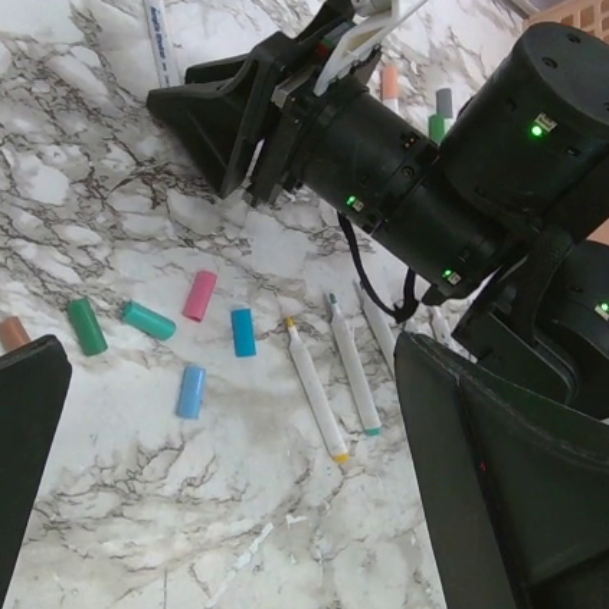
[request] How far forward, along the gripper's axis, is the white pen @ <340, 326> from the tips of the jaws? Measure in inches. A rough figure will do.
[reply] Approximately 6in.
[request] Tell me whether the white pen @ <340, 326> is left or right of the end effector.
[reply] Right, as far as I can tell.
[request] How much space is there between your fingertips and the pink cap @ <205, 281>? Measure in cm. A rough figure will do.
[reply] It measures 20cm.
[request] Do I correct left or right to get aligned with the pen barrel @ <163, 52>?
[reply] I'm going with left.
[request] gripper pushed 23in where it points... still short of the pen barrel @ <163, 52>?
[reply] no
